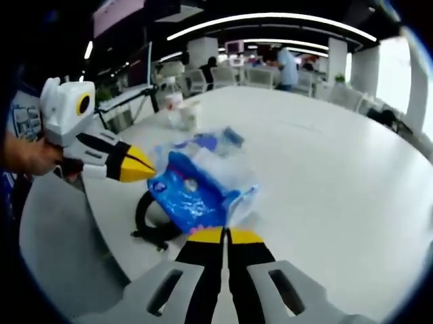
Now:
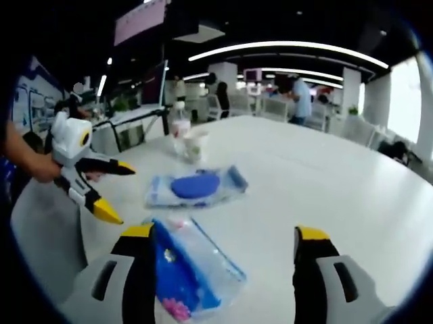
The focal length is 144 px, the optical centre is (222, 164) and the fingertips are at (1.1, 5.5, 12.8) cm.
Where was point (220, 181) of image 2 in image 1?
[218, 141]
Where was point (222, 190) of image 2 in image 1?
[220, 147]
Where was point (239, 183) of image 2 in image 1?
[236, 140]
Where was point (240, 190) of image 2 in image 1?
[237, 145]
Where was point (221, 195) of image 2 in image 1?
[220, 151]
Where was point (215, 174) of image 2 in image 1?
[212, 136]
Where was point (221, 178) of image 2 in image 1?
[218, 138]
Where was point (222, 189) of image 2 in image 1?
[220, 146]
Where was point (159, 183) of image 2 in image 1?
[162, 150]
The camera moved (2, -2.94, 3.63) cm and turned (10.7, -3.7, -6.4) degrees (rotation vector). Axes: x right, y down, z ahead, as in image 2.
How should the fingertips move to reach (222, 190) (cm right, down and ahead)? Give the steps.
Same point in image 1: (220, 147)
Lens distortion: small
With the camera's turn undone = (220, 147) rotated by (-10.7, 3.7, 6.4) degrees = (230, 174)
Shift in y = 174 - 190 = -16 px
Pixels from centre = 174 - 164 = 10 px
Depth = (focal length * move down - pixels from centre * move ahead) / shift = (144 * (-2.94) - 10 * 3.63) / (-16) = (-423.36 - 36.3) / (-16) = -459.66 / (-16) = 28.7 cm
Right of the camera ≈ -0.1 cm
Down from the camera ≈ 5.3 cm
Offset = (right, down, depth) - fingertips = (-0.1, 5.3, 28.7) - (1.1, 5.5, 12.8) = (-1.2, -0.2, 15.9) cm
Between the fingers? no
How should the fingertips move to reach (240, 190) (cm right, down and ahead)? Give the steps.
Same point in image 1: (237, 145)
Lens distortion: small
With the camera's turn undone = (237, 145) rotated by (-10.7, 3.7, 6.4) degrees = (247, 174)
Shift in y = 174 - 190 = -16 px
Pixels from centre = 174 - 164 = 10 px
Depth = (focal length * move down - pixels from centre * move ahead) / shift = (144 * (-2.94) - 10 * 3.63) / (-16) = (-423.36 - 36.3) / (-16) = -459.66 / (-16) = 28.7 cm
Right of the camera = (x - centre x) * depth / focal length = (240 - 222) * 28.7 / 144 = 3.6 cm
Down from the camera = (y - centre y) * depth / focal length = (190 - 164) * 28.7 / 144 = 5.2 cm
Offset = (right, down, depth) - fingertips = (3.6, 5.2, 28.7) - (1.1, 5.5, 12.8) = (2.5, -0.3, 15.9) cm
Between the fingers? no
